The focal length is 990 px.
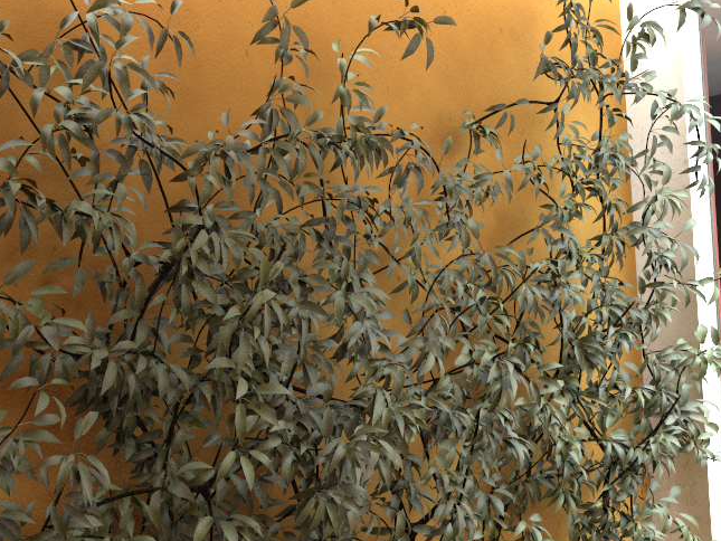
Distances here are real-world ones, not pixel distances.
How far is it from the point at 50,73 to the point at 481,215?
1503mm

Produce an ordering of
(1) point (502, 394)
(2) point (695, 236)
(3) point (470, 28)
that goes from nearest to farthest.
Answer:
(1) point (502, 394), (3) point (470, 28), (2) point (695, 236)

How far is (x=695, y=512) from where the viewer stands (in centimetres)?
356

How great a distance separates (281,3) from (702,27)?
142 centimetres

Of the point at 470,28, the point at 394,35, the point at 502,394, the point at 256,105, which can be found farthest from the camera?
the point at 470,28

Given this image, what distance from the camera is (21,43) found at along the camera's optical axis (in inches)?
92.8

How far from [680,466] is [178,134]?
221cm

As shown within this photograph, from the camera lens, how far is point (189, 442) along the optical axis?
254 cm

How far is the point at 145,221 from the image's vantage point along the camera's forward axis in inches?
99.2

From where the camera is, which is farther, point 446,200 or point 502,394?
point 446,200

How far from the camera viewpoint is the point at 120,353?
210cm

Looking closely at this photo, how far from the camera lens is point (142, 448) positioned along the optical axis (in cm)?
229

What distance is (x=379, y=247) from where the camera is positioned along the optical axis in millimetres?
2985

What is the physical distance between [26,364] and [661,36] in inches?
100

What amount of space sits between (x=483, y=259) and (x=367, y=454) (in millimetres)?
614

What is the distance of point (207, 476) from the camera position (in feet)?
7.38

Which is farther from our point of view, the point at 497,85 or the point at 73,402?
the point at 497,85

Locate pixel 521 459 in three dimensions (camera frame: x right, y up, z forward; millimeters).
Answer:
(454, -534, 2778)

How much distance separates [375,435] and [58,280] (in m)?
0.84

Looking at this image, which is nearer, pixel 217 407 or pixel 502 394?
pixel 217 407

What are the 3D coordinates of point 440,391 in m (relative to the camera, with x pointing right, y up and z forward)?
(0.20, -0.31, 2.51)

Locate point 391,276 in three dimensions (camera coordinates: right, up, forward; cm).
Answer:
(9, -2, 301)

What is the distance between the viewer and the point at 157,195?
2544mm
